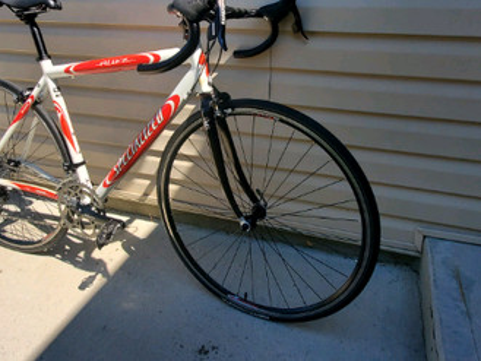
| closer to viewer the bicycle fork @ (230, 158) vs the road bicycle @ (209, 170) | the bicycle fork |
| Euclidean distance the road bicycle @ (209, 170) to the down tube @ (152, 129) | 0.41 metres |
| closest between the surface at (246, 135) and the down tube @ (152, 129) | the down tube @ (152, 129) |
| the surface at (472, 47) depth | 1.31 metres |
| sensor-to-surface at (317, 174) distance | 1.59 metres |
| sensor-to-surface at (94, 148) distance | 1.89 metres |
